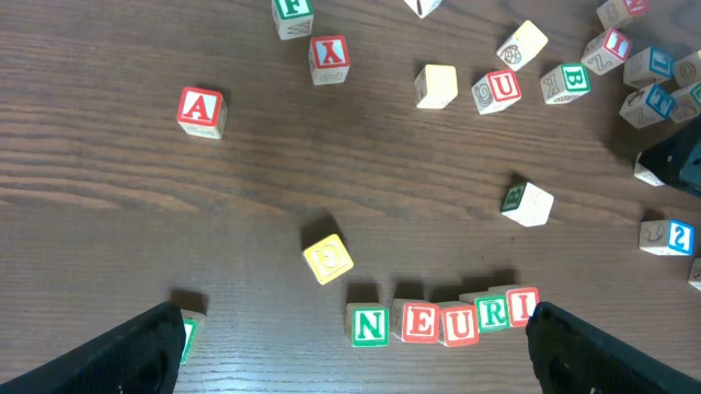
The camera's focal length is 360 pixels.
> What is the remaining forward travel for the fingers to reach the yellow-sided cube @ (326,256) (centimetres)? Reply in plain English.
The gripper's remaining advance to be level with the yellow-sided cube @ (326,256) is 15.9 cm.
> How far is the pale cube @ (529,201) from where the fingertips are (centimetres)? Reply in plain English.
The separation between the fingertips and the pale cube @ (529,201) measures 27.8 cm.
> How far in the gripper's pointing direction does the blue-lettered cube @ (668,235) lie beyond the fingertips (centimetres)? Reply in plain English.
To be level with the blue-lettered cube @ (668,235), the gripper must still advance 22.2 cm.
> Would you need to slide right to line up with the blue-lettered cube @ (668,235)? Yes or no?
yes
> Which way should the end effector shift to line up with the yellow-sided cube @ (326,256), left or right? Reply in plain English.
Relative to my fingers, the yellow-sided cube @ (326,256) is on my left.
